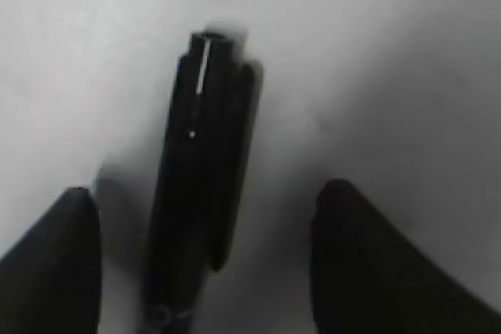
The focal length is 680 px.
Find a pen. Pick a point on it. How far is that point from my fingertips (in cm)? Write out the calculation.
Where the fingertips would meet: at (207, 240), depth ≈ 12.1 cm
Pen: at (209, 138), depth ≈ 10.4 cm
Ahead = object depth − fingertip depth = 10.4 − 12.1 = -1.7 cm
Right of the fingertips ≈ 0.0 cm
Down from the fingertips ≈ -1.9 cm
Total distance = √(ahead² + right² + down²) = √((-1.7)² + 0.0² + (-1.9)²) = 2.5 cm
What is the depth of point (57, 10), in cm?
11.1
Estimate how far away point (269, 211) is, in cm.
11.6
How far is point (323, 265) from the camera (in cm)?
11.0
